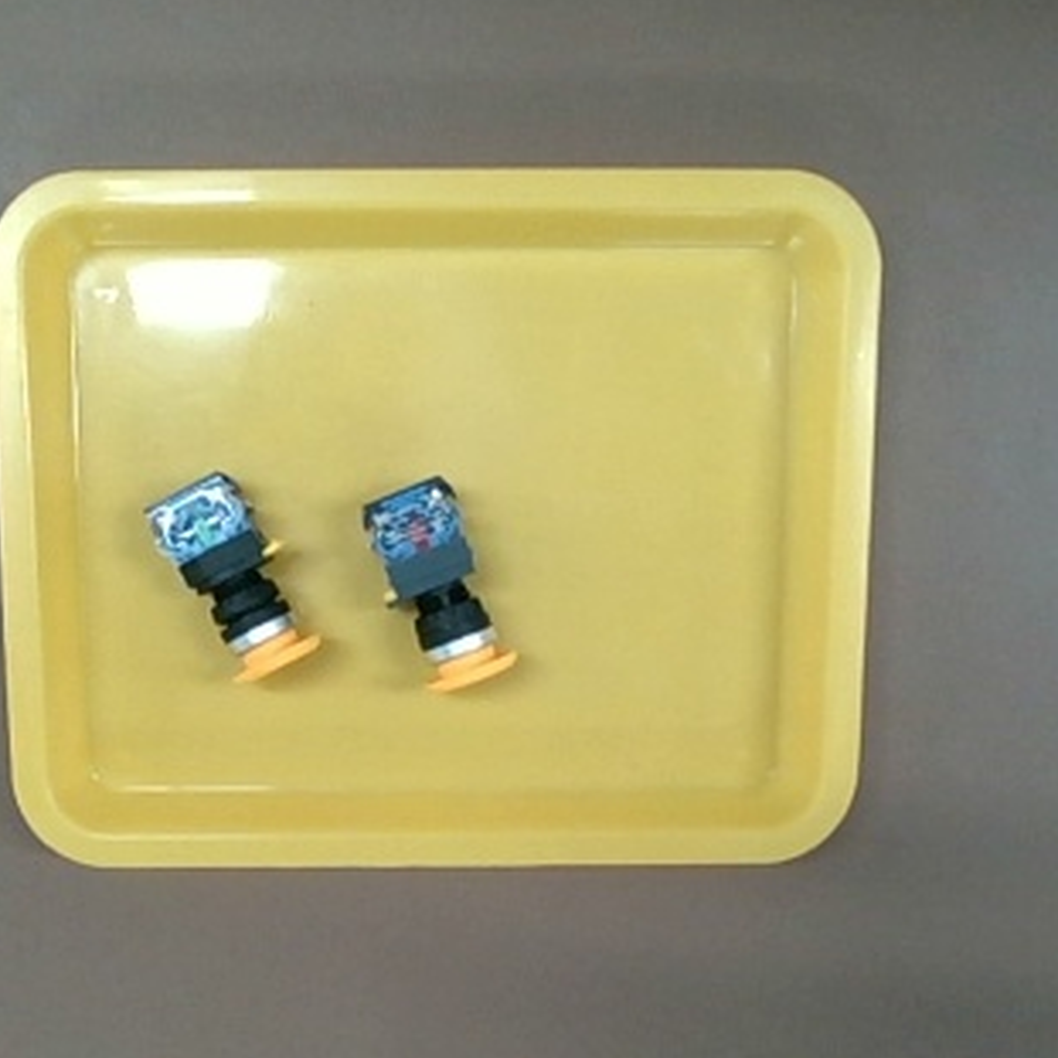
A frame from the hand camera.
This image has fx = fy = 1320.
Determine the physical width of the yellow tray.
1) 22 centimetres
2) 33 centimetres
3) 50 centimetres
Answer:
2
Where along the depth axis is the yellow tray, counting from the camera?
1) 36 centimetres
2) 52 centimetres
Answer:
2
